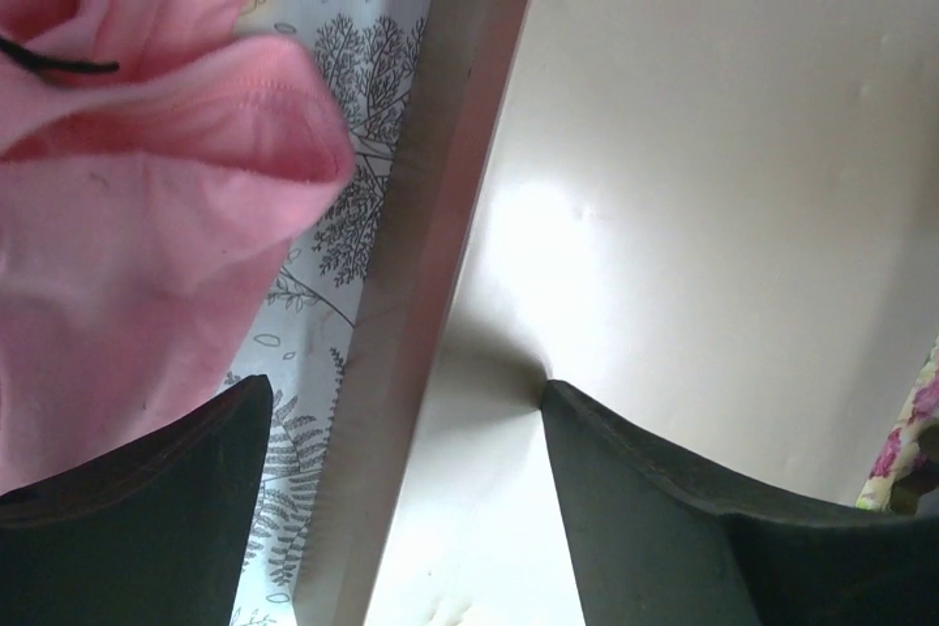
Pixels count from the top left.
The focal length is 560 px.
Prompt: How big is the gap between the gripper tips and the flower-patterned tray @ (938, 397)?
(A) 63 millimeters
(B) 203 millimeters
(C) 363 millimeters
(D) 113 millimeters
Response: C

